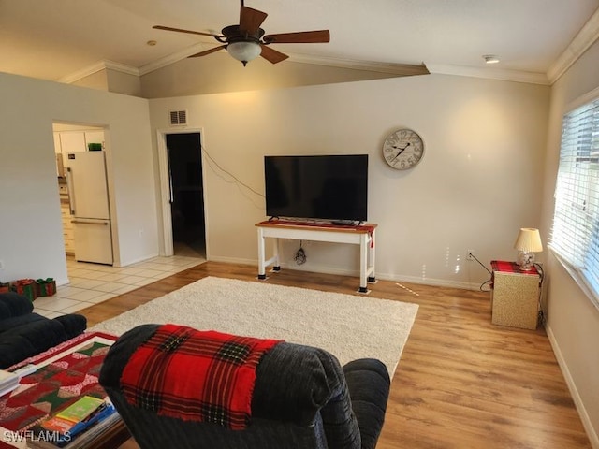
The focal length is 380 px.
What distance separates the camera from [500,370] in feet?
9.20

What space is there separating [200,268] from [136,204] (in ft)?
4.78

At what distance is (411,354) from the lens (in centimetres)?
304

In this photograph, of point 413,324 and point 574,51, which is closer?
point 574,51

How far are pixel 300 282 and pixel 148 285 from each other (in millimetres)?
1907

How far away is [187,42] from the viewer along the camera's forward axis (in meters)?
5.47

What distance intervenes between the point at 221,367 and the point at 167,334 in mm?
209

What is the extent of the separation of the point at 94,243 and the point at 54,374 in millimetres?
4345

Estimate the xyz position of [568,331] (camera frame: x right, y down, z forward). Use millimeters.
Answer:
(1916, 763, 2734)

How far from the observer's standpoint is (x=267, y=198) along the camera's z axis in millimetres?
5105

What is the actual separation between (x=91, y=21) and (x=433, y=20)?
3789mm

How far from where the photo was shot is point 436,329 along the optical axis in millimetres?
3486

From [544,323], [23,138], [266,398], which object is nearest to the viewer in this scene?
[266,398]

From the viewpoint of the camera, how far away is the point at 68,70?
19.1ft

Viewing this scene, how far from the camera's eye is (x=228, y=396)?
0.90 m

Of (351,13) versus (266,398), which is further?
(351,13)

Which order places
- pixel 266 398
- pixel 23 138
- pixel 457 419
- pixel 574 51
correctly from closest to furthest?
pixel 266 398 < pixel 457 419 < pixel 574 51 < pixel 23 138

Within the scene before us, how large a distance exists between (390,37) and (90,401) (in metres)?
3.66

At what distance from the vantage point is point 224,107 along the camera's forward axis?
5.50 metres

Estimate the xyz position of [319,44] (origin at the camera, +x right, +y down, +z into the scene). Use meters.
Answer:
(0.23, -2.06, 4.39)

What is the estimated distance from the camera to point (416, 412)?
7.66 ft

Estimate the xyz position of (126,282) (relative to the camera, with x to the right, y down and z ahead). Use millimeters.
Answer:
(-2203, 746, 4898)
